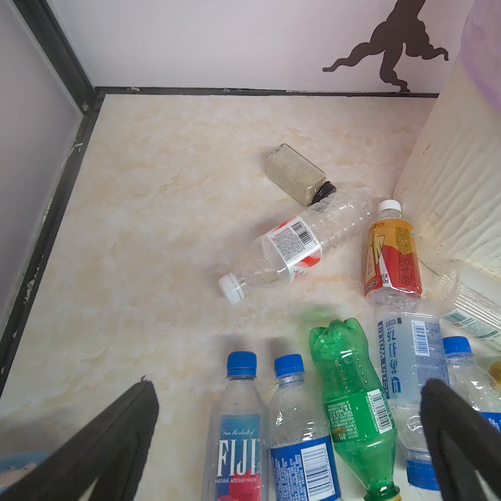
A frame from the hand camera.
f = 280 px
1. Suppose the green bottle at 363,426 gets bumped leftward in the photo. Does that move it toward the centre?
yes
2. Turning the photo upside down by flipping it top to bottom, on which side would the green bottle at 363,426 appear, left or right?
right
